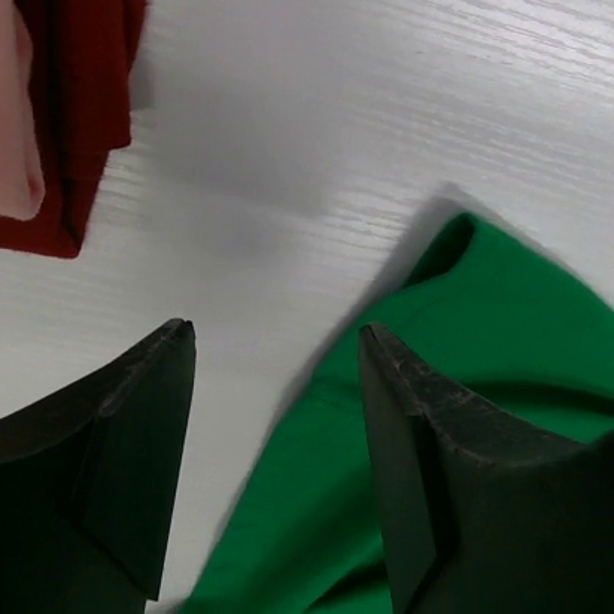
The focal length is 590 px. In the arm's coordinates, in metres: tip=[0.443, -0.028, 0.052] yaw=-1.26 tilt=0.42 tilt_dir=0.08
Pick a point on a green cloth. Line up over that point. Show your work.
Green cloth: at (485, 309)
Spot straight below the gripper: (269, 270)
Offset right in the image ≈ 0.068 m
Offset up in the image ≈ -0.017 m
Image right, in the arm's axes = (cos(yaw), sin(yaw)) = (cos(-1.26), sin(-1.26)) = (0.306, -0.952)
Image up, in the arm's axes = (-sin(yaw), cos(yaw)) = (0.952, 0.306)
Move = offset right × image right + offset up × image up = 0.068 × (0.306, -0.952) + (-0.017) × (0.952, 0.306) = (0.005, -0.070) m
Goal = tip + move = (0.443, -0.028) + (0.005, -0.070) = (0.448, -0.098) m
Distance to move = √(0.005² + (-0.070)²) = 0.070 m
Already lined up (within 0.02 m)? 0.070 ≥ 0.02, so no
